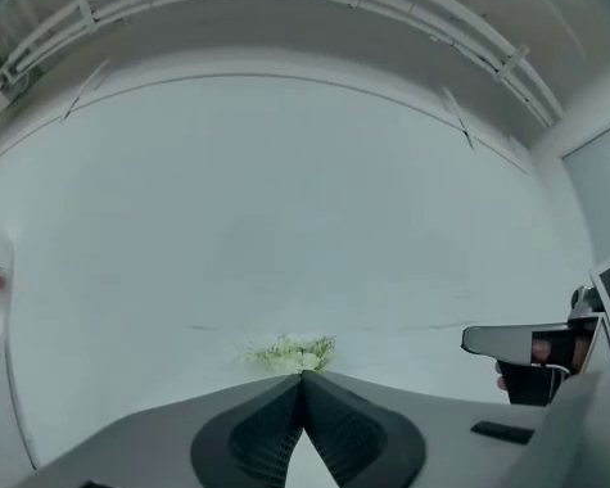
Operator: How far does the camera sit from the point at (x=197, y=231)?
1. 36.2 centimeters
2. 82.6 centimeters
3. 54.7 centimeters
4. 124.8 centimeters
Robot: 3
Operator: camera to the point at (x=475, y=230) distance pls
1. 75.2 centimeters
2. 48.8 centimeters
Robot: 1
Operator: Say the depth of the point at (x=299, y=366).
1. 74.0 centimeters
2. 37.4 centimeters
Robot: 2
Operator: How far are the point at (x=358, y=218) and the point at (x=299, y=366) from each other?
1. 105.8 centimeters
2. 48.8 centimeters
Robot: 2
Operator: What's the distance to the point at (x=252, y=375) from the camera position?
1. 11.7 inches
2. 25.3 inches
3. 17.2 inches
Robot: 3
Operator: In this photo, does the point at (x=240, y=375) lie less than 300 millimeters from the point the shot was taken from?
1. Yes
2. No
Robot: 2
